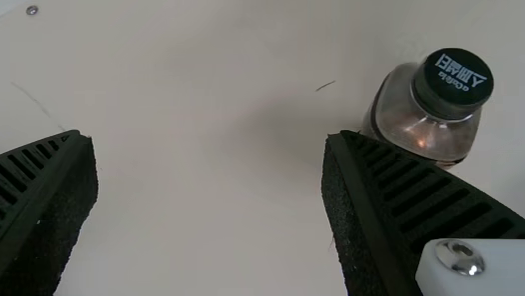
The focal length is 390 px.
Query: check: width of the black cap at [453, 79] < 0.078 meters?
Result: Yes.
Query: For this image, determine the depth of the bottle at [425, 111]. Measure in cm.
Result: 22.9 centimeters.
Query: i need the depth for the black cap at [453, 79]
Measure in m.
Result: 0.217 meters.
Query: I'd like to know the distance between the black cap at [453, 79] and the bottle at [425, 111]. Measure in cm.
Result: 2.4 centimeters.
